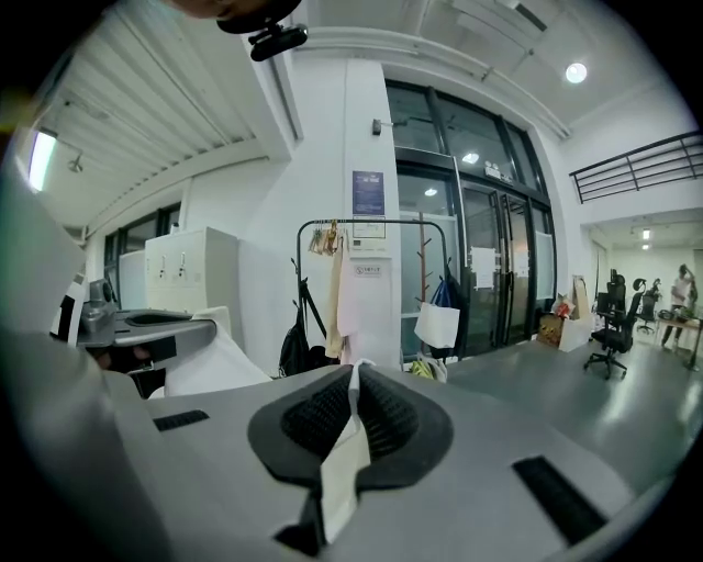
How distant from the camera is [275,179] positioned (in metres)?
1.42

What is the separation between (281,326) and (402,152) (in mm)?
2472

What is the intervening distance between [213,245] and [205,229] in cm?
14.2

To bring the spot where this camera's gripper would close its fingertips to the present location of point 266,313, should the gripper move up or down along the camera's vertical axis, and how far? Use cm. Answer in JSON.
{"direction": "down", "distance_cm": 23.6}

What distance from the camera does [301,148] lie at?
1420 mm

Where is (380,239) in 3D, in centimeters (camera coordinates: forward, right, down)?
(151.2, 24.5, -40.6)

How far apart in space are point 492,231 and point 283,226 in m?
2.82

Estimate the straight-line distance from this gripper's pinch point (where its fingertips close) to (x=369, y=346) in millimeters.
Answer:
1569

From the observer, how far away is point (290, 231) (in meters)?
1.46

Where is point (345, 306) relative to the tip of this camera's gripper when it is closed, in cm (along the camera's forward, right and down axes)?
(77.2, -4.0, 7.2)

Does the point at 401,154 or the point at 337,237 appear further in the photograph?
the point at 401,154

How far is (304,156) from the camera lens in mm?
1428

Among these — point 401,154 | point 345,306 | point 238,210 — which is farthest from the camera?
point 401,154

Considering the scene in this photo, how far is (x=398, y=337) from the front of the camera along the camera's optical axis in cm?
158.8

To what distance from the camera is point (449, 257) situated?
6.085 ft

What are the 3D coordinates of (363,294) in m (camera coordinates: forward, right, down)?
(1.541, 0.081, 0.107)

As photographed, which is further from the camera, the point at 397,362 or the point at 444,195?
the point at 444,195

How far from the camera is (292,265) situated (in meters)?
1.47

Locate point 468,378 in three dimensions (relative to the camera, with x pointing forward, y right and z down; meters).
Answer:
(1.601, 1.365, 1.137)

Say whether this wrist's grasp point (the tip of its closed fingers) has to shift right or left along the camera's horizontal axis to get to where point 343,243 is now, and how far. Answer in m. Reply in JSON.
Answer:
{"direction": "left", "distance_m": 0.054}

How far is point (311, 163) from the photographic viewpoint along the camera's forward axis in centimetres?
143.7

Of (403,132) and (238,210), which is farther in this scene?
(403,132)

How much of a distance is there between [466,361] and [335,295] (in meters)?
2.26

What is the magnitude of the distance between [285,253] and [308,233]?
0.926 ft

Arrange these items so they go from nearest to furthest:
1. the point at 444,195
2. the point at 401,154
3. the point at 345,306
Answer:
the point at 345,306
the point at 401,154
the point at 444,195

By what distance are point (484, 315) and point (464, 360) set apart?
2.416ft

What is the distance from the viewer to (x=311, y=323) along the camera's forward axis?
1.38 metres
